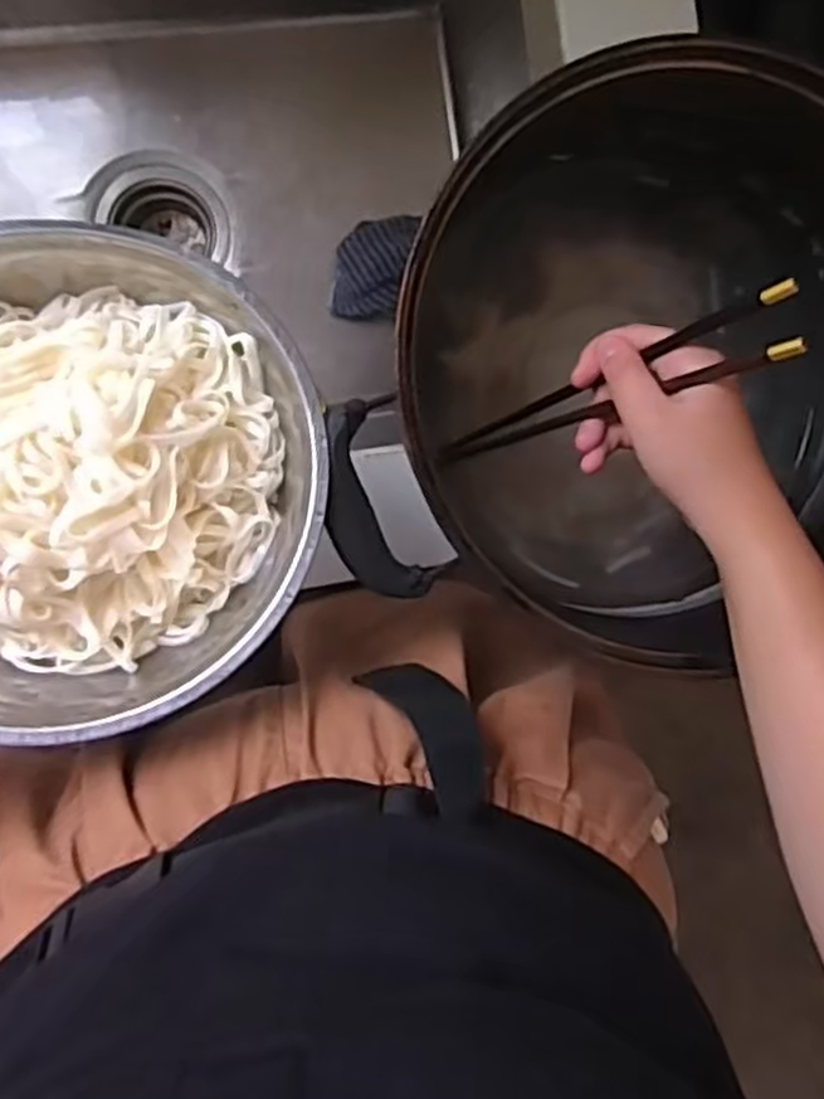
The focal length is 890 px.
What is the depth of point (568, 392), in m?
0.458
